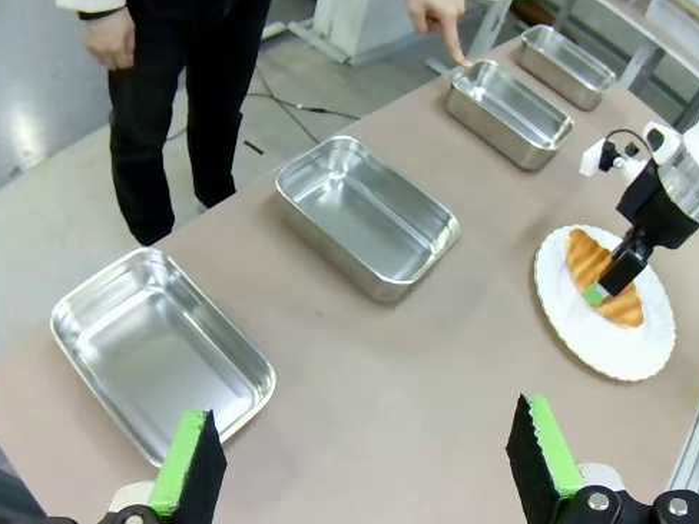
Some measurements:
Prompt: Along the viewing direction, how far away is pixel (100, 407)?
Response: 414 mm

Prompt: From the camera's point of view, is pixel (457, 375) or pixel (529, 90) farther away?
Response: pixel (529, 90)

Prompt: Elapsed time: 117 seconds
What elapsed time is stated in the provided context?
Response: The stated elapsed time is 117 seconds.

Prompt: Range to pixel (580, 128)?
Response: 822 mm

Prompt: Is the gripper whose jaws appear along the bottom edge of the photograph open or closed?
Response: Open

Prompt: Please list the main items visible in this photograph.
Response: Metal trays, plate, bread, table, grippers, person

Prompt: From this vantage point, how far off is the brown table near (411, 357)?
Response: 515 mm

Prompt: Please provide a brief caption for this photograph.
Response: Metal trays and bread on a table

